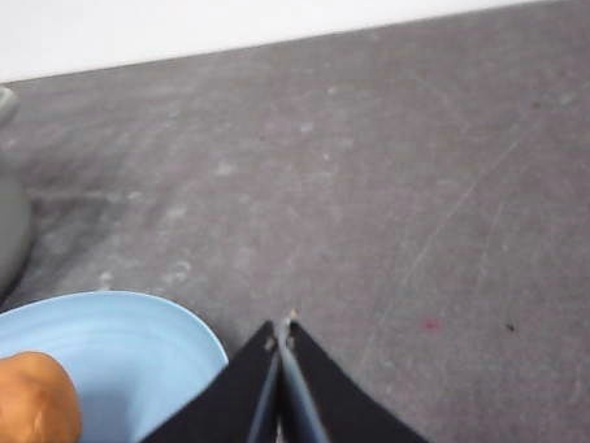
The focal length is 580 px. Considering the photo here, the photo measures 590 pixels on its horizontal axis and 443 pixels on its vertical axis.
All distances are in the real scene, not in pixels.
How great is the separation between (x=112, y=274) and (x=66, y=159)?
0.219m

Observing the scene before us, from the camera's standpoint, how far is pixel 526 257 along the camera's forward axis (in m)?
0.319

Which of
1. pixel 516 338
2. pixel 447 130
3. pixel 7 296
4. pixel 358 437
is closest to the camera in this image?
pixel 358 437

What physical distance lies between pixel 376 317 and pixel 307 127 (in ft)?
0.817

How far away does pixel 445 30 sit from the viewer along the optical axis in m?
0.651

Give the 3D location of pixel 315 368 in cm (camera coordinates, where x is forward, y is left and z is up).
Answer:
(10.5, -0.4, -2.6)

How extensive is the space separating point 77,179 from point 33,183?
4.4cm

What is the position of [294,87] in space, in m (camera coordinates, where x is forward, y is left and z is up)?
(0.600, 0.001, 0.137)

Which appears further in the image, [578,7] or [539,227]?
[578,7]

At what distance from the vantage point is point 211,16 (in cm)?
73.5

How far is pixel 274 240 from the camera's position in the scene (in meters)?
0.379

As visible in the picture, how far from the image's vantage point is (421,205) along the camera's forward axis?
1.248ft

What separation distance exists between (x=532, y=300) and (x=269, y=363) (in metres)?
0.222

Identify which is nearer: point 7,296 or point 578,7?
point 7,296

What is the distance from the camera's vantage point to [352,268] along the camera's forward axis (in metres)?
0.341

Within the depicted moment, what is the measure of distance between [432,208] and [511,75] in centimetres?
20.9

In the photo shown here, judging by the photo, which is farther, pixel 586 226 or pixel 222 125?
pixel 222 125

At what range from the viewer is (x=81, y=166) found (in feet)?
1.755

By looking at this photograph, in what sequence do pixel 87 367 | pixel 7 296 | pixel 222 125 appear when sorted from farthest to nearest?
pixel 222 125
pixel 7 296
pixel 87 367

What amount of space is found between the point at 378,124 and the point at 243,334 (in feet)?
0.816

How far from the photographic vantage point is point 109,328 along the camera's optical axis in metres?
0.323

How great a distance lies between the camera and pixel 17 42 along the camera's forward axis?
2.579 ft

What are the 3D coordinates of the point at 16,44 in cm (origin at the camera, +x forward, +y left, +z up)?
(78.9, 37.7, 24.0)
